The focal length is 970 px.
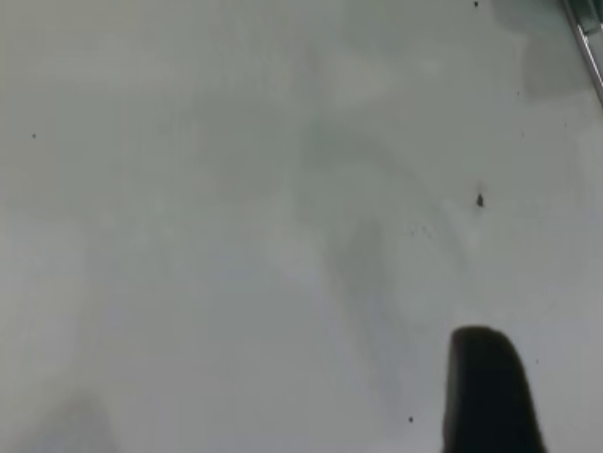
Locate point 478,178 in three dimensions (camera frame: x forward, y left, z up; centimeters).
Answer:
(34.9, -6.4, 1.7)

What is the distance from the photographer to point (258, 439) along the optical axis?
277 mm

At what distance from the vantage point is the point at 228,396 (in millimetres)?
273

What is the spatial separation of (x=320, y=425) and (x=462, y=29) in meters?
0.156

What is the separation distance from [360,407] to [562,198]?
0.432 feet

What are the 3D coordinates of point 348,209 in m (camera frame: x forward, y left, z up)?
(0.309, -0.015, 0.005)

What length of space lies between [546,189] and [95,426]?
20.2 cm

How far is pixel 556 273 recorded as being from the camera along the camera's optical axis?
1.209ft

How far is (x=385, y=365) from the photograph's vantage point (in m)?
0.310

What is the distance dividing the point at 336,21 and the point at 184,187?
8.4 centimetres

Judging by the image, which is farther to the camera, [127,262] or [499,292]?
[499,292]

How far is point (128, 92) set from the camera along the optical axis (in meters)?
0.265

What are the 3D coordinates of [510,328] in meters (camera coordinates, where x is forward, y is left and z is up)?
(0.348, -0.075, -0.037)

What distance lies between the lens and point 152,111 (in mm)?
269

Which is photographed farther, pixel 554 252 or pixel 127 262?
pixel 554 252

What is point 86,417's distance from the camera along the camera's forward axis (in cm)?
24.7

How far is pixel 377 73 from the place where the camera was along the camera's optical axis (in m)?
0.324

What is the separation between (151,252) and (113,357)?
29 millimetres

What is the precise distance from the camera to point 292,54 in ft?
0.992

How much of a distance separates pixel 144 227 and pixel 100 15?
59mm

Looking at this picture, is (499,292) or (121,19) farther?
(499,292)
